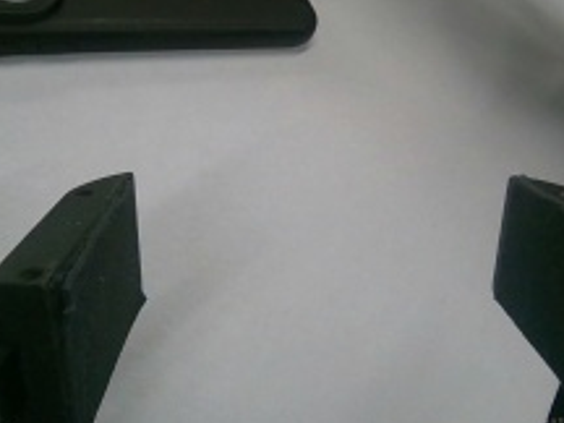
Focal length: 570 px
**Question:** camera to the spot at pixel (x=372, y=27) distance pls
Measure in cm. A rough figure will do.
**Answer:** 26 cm

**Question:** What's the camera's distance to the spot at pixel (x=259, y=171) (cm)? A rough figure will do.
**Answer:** 19 cm

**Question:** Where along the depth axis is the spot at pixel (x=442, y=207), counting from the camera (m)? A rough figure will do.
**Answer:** 0.22 m

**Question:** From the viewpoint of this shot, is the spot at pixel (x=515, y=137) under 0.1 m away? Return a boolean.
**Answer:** false

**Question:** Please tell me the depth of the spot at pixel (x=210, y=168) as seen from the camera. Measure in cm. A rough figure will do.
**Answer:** 18 cm

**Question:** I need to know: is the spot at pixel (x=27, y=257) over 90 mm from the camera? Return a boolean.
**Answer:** false

